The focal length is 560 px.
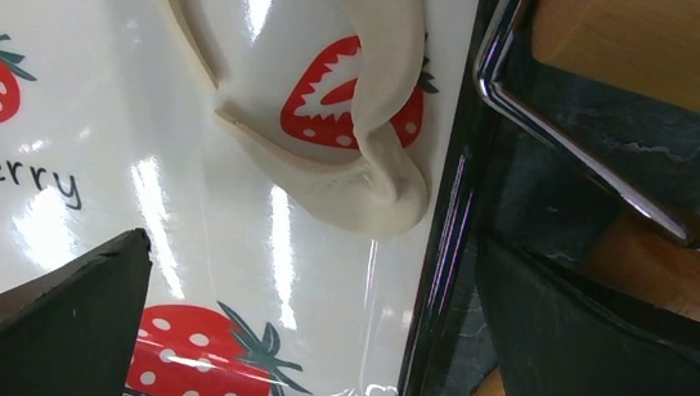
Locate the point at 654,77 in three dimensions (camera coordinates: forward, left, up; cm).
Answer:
(8.0, -4.3, 1.7)

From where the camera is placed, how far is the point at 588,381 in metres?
0.091

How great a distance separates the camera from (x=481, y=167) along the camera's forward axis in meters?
0.128

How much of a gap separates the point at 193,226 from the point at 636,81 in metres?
0.136

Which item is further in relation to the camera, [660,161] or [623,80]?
[660,161]

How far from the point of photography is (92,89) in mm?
153

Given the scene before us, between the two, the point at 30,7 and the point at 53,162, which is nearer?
the point at 30,7

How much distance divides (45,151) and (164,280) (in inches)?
2.41

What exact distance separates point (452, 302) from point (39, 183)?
0.144 metres

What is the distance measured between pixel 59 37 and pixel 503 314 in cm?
13.4

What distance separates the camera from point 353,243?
6.36 inches

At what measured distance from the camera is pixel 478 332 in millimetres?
178

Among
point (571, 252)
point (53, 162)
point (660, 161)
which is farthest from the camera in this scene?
point (53, 162)

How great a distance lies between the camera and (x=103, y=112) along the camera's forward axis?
0.157m

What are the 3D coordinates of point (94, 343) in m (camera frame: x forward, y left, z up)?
(0.110, 0.052, -0.030)

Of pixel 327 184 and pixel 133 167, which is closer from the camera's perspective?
pixel 327 184

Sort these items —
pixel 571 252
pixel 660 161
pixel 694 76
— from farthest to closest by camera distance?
pixel 571 252, pixel 660 161, pixel 694 76

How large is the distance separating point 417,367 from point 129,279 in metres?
0.096

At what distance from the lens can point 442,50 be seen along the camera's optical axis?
117 mm

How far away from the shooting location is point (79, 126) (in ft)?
0.536

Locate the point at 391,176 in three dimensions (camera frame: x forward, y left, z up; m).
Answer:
(0.126, -0.009, 0.005)

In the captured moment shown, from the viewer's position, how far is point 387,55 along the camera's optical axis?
0.117 m

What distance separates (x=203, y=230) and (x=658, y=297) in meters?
0.126
